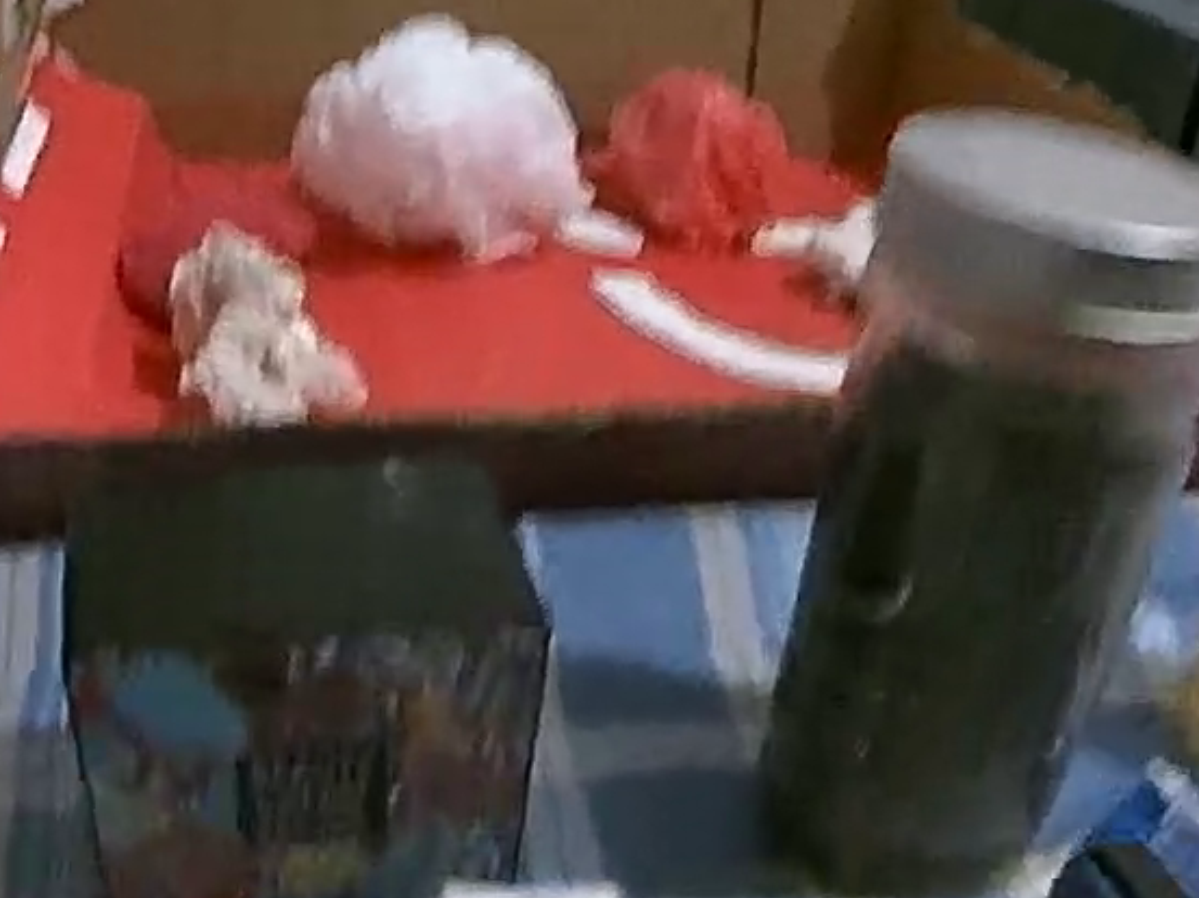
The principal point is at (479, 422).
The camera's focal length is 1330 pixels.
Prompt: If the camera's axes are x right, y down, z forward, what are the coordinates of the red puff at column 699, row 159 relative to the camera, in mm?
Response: (72, -108, 445)

